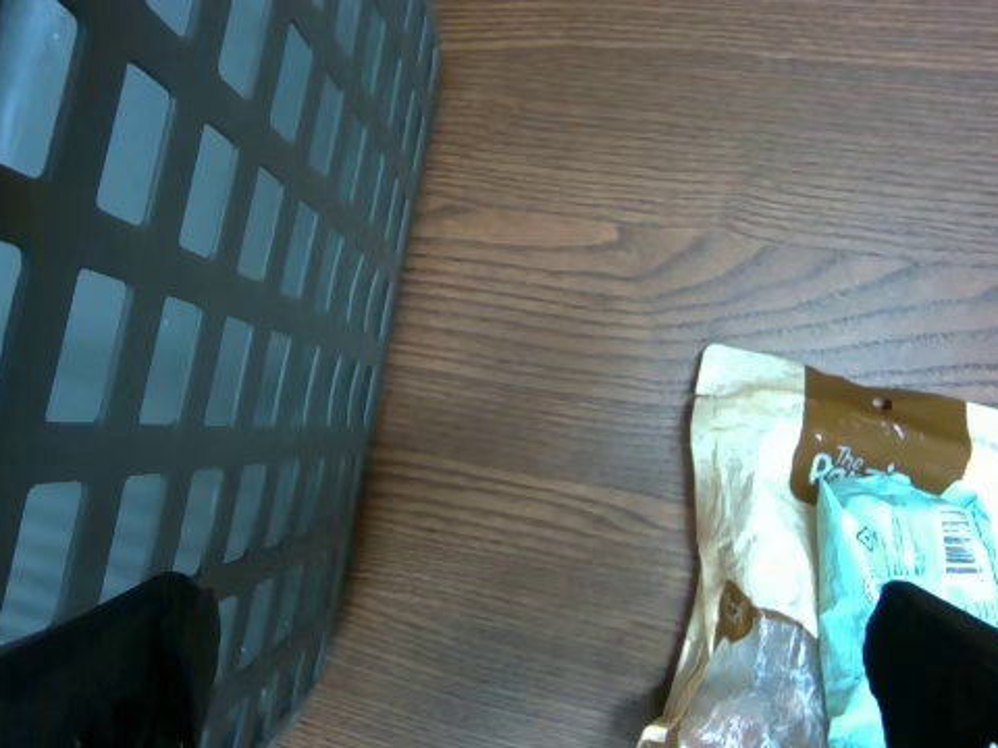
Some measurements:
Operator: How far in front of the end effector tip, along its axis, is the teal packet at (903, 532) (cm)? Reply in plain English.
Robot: To be level with the teal packet at (903, 532), the gripper must still advance 12.6 cm.
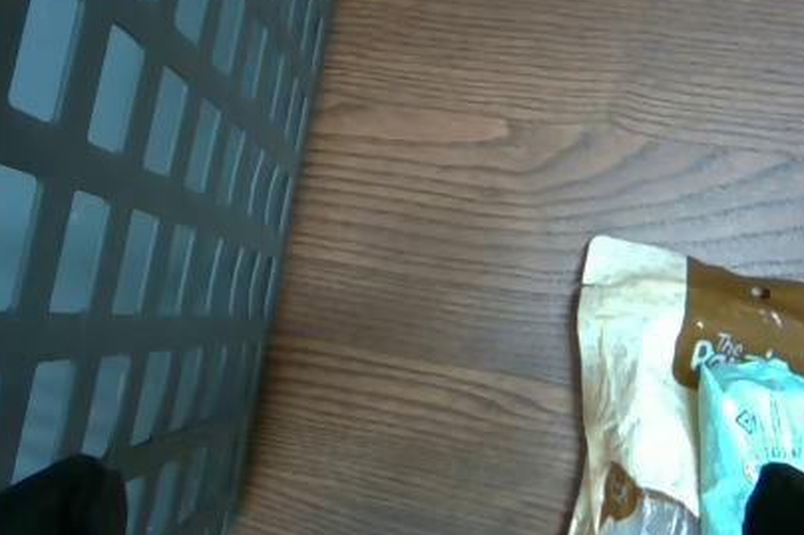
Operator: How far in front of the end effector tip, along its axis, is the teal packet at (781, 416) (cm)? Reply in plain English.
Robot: To be level with the teal packet at (781, 416), the gripper must still advance 12.6 cm.
